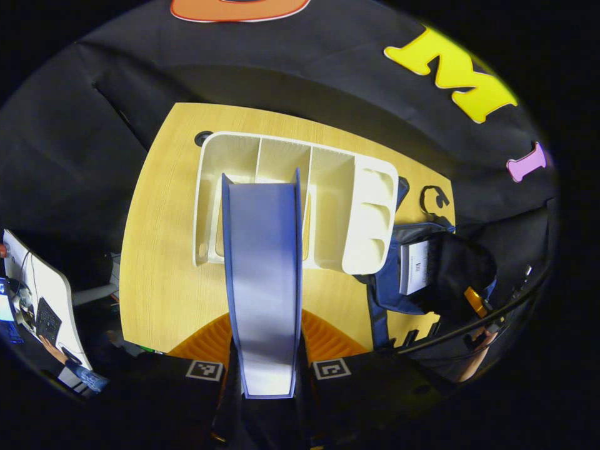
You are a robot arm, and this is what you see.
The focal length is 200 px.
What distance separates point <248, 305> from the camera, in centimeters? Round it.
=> 9 cm.
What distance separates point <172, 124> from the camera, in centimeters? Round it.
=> 37 cm.
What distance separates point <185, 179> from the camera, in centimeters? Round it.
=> 38 cm.
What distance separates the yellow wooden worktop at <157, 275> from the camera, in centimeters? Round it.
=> 34 cm.
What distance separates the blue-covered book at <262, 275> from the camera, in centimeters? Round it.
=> 9 cm.
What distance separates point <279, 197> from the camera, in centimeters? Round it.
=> 9 cm.
